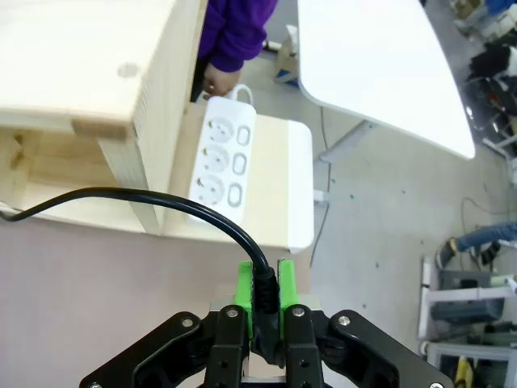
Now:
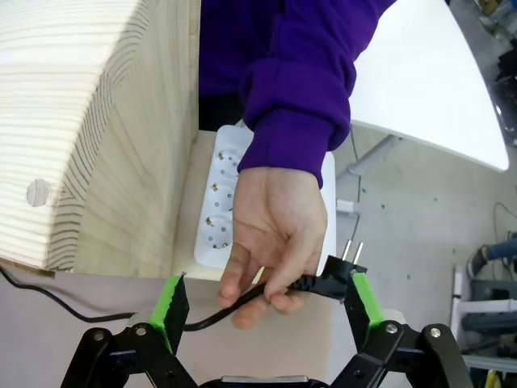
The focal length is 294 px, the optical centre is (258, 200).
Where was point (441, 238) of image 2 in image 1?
[409, 229]
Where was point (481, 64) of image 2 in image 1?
[453, 65]
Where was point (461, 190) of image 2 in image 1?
[429, 184]
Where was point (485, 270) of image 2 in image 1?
[454, 261]
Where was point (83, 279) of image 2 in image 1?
[73, 242]
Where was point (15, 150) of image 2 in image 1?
[104, 43]
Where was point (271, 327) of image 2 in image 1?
hidden
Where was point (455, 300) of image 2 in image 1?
[423, 289]
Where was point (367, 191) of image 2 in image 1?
[337, 182]
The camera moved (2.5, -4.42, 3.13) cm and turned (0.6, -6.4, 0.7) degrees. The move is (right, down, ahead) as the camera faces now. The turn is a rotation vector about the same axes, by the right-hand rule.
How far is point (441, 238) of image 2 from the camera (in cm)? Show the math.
Same point in image 1: (409, 229)
Lens distortion: too large to triangulate
Depth: about 154.4 cm
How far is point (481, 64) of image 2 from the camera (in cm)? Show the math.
Same point in image 1: (453, 65)
Lens distortion: too large to triangulate
Depth: about 231.2 cm
